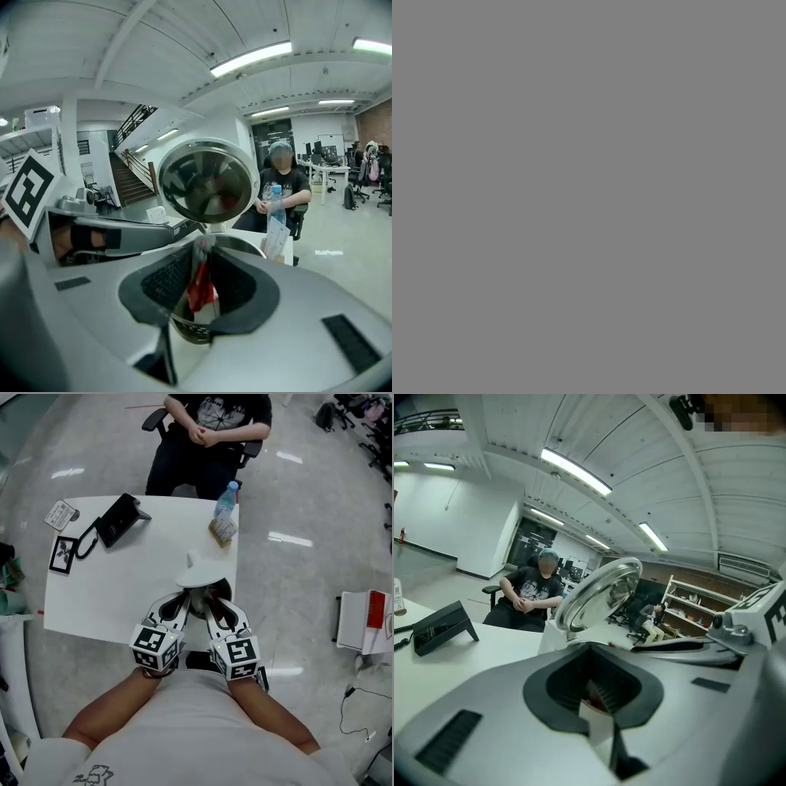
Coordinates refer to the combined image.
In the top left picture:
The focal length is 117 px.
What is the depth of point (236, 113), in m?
3.40
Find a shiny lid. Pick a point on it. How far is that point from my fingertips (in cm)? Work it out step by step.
Where the fingertips would meet: pixel (195, 245), depth ≈ 10.7 cm
Shiny lid: pixel (208, 180), depth ≈ 13.3 cm
Ahead = object depth − fingertip depth = 13.3 − 10.7 = 2.6 cm
Right of the fingertips ≈ 1.3 cm
Down from the fingertips ≈ -6.4 cm
Straight-line distance = √(ahead² + right² + down²) = √(2.6² + 1.3² + (-6.4)²) = 7.0 cm
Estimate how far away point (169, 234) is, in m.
0.13
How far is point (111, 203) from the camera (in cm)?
324.7
